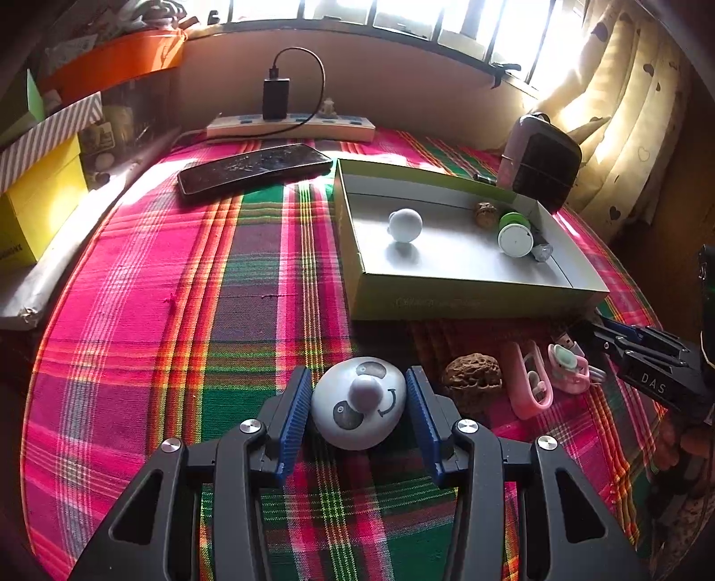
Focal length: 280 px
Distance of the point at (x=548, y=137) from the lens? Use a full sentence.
The range from the camera to the point at (x=548, y=137) is 0.238 m.
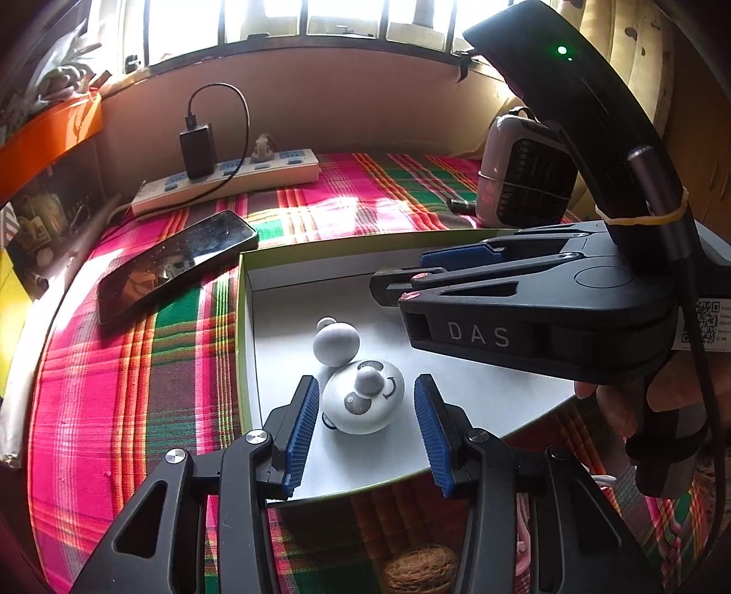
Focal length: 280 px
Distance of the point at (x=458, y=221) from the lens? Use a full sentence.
The range from the camera to the point at (x=458, y=221) is 0.283 m.
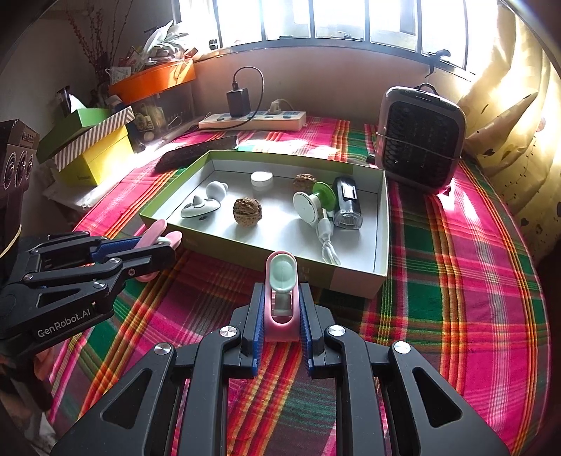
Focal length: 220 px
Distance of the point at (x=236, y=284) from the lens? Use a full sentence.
The range from the camera to the point at (x=236, y=284) is 0.178 m.
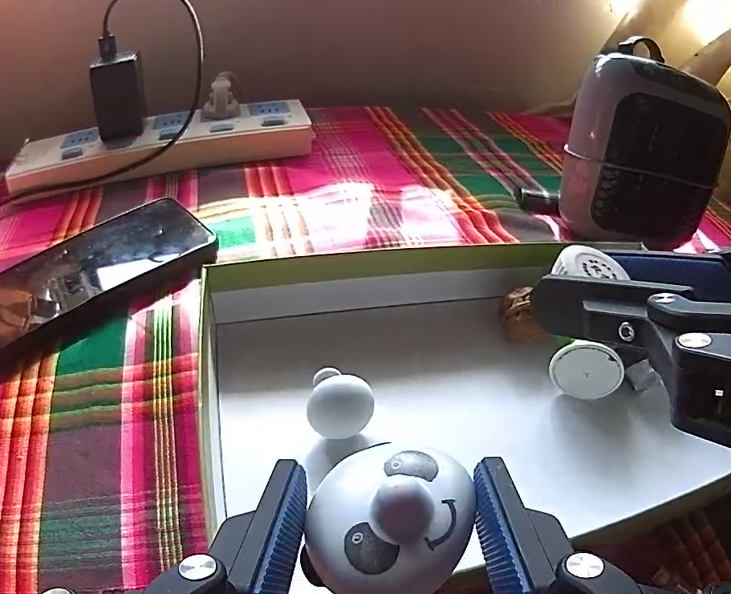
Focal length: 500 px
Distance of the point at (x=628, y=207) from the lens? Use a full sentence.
The range from the camera to the point at (x=628, y=207) is 0.292 m.
